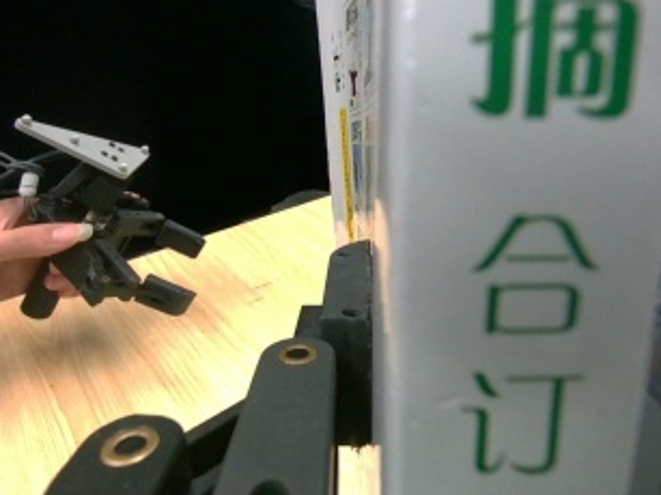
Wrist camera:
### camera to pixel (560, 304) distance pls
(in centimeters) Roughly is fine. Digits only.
4

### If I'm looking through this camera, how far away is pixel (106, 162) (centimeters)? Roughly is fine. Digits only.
34

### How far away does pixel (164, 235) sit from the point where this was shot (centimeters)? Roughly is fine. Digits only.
45

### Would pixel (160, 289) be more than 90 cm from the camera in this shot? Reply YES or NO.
NO

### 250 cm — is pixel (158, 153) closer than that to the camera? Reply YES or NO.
YES

